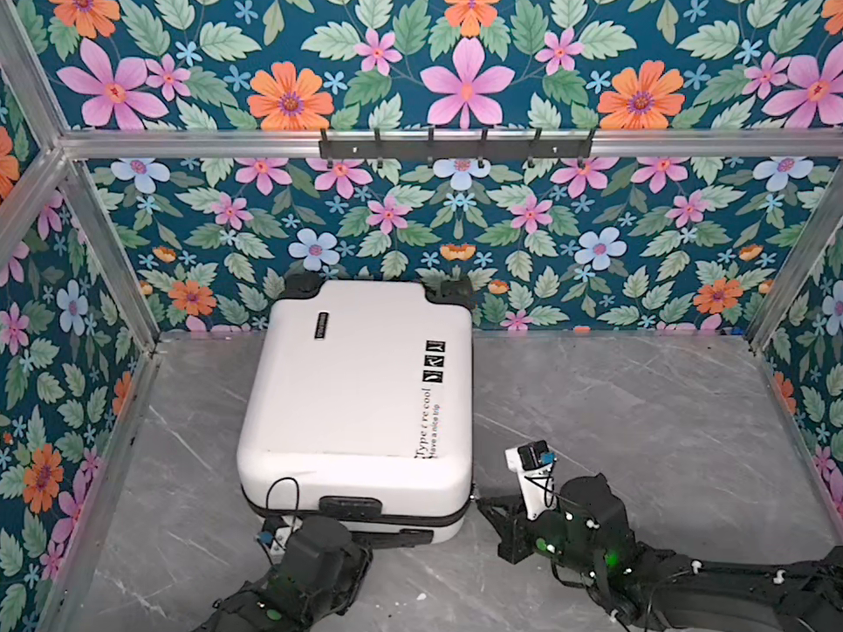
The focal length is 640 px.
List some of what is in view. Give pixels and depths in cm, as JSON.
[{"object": "black hook rack", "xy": [376, 148], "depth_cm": 93.6}]
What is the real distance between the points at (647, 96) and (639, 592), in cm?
68.4
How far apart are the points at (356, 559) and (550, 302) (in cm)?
68.9
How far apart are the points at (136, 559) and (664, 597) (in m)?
0.728
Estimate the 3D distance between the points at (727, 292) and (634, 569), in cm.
70.4
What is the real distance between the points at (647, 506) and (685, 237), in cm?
46.6
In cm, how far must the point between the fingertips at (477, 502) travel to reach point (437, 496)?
8.4
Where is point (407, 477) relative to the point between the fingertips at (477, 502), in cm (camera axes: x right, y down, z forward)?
-9.5, -4.4, -7.9
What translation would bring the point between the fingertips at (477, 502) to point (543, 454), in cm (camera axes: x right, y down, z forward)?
7.0, -7.5, -10.3
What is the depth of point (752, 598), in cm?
52.9
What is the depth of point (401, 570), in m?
0.931
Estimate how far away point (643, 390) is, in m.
1.143
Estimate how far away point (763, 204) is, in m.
1.046
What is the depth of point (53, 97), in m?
0.905
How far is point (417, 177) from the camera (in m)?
1.008
